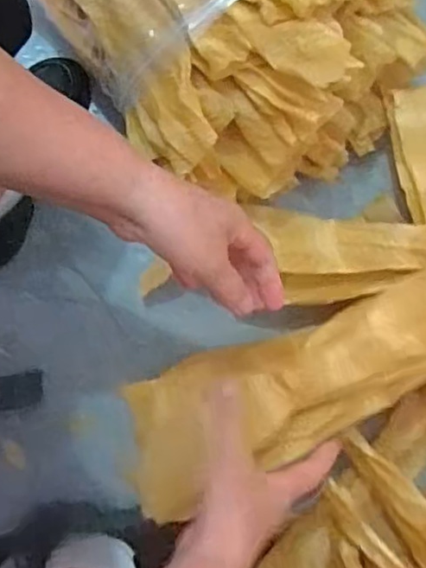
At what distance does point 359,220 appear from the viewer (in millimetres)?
683

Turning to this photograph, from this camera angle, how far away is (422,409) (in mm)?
697

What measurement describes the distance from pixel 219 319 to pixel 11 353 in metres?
0.234

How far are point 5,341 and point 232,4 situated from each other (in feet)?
1.420

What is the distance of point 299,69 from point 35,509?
511mm

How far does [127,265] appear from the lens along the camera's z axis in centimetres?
71.6

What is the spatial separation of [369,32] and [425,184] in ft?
0.591

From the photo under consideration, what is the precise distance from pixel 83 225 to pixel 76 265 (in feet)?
0.156

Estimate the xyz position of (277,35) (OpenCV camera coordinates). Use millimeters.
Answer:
(56, -213, 507)

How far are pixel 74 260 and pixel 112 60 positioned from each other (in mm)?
240

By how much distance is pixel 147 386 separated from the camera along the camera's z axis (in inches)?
24.42

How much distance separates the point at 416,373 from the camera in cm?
57.1

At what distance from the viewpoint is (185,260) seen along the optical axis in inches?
15.08

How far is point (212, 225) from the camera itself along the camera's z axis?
1.247 feet

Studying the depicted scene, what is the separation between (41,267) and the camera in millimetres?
699

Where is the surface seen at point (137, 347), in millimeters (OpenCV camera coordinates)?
(-87, 67, 716)

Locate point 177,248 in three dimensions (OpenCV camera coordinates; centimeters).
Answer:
(-2.2, -2.3, 37.6)

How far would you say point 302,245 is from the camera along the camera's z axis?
63.5 cm
